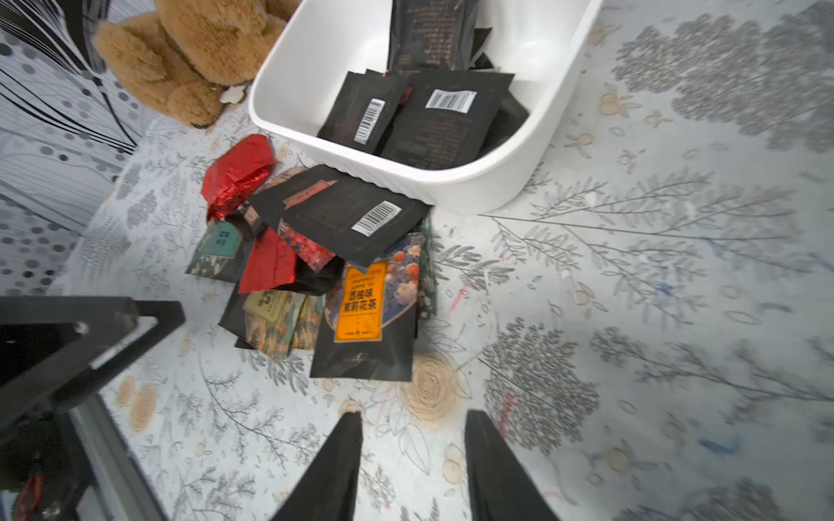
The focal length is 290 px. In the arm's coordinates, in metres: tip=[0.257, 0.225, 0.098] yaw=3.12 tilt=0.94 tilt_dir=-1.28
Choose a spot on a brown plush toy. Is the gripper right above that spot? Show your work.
Brown plush toy: at (149, 66)
Where the gripper would land: (471, 414)
Gap right in the image ≈ -0.311 m
Gap up in the image ≈ 0.316 m
Image right, in the arm's axes = (cos(yaw), sin(yaw)) = (cos(3.12), sin(3.12)) = (-1.000, 0.022)
Image up, in the arm's axes = (-sin(yaw), cos(yaw)) = (-0.022, -1.000)
Move = gap right · image right + gap up · image up = -0.311 · (-1.000, 0.022) + 0.316 · (-0.022, -1.000) = (0.304, -0.323) m
Goal = tip + move = (0.257, 0.225) + (0.304, -0.323) = (0.561, -0.098) m
Distance to move = √(0.304² + (-0.323)²) = 0.444 m
Lined up (within 0.02 m)? 0.444 ≥ 0.02, so no
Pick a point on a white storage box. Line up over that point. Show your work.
White storage box: at (334, 38)
Where the gripper would land: (471, 414)
Gap right in the image ≈ -0.100 m
Gap up in the image ≈ 0.302 m
Image right, in the arm's axes = (cos(yaw), sin(yaw)) = (cos(3.12), sin(3.12)) = (-1.000, 0.022)
Image up, in the arm's axes = (-sin(yaw), cos(yaw)) = (-0.022, -1.000)
Move = gap right · image right + gap up · image up = -0.100 · (-1.000, 0.022) + 0.302 · (-0.022, -1.000) = (0.093, -0.304) m
Goal = tip + move = (0.257, 0.225) + (0.093, -0.304) = (0.350, -0.079) m
Distance to move = √(0.093² + (-0.304)²) = 0.318 m
Lined up to begin with (within 0.02 m)? 0.318 ≥ 0.02, so no
